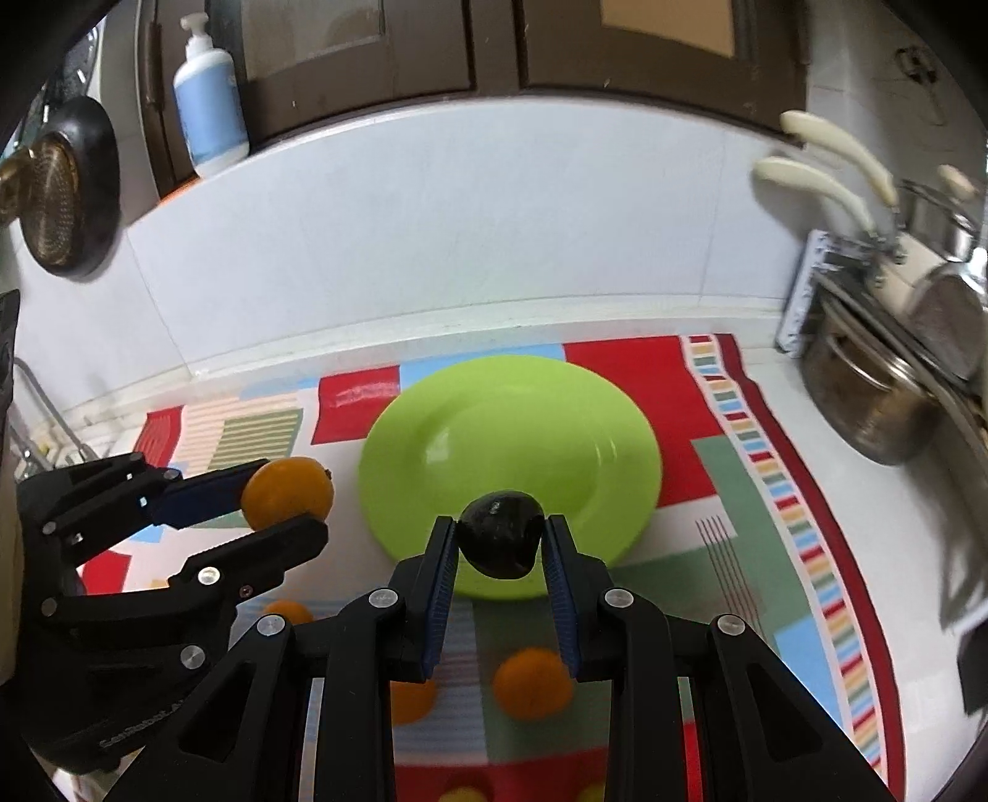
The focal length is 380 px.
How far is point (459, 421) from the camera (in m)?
0.31
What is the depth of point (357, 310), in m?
0.33
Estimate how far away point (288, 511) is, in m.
0.13
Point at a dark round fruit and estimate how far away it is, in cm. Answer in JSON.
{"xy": [499, 530], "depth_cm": 10.8}
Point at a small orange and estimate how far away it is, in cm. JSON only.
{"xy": [286, 488], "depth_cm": 12.6}
